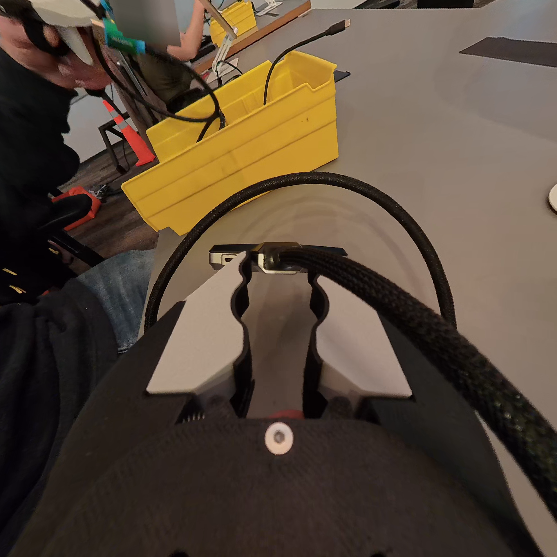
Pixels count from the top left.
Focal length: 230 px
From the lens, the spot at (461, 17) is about 0.47 metres away.
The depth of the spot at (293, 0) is 1.44 metres.
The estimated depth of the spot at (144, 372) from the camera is 0.07 metres.
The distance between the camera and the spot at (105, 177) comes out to 3.31 metres.
